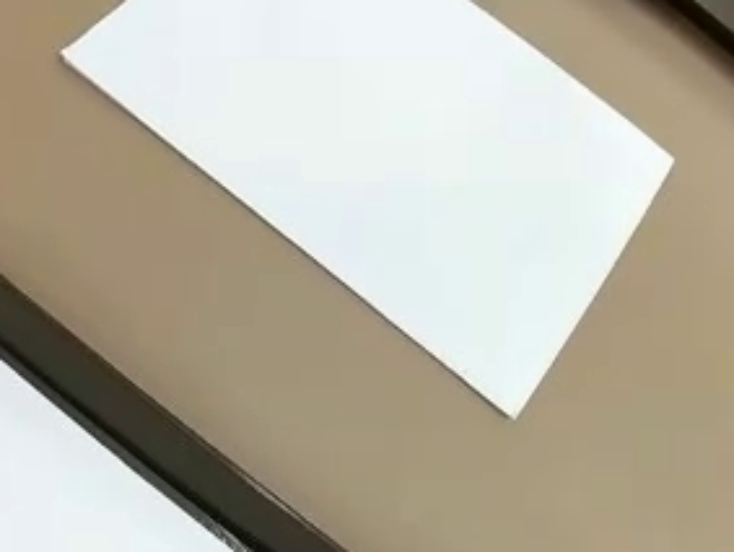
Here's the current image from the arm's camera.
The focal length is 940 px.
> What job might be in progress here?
It may be handling or placing a flat white piece on a tan surface, though no action is actually visible.
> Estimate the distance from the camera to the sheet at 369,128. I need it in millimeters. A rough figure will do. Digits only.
504
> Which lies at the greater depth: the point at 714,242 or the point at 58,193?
point at 714,242
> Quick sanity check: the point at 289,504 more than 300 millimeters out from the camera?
Yes.
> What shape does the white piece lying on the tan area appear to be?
It looks like a flat rectangle with straight edges and pointed corners, partly cut off by the top of the photo.
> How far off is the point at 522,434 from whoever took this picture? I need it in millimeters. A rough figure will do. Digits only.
458
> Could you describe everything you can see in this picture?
A flat white piece, like paper or card, lies at an angle on a plain tan surface. A dark strip runs diagonally across the lower left, with a white area beyond it, and another dark edge shows in the upper right corner.
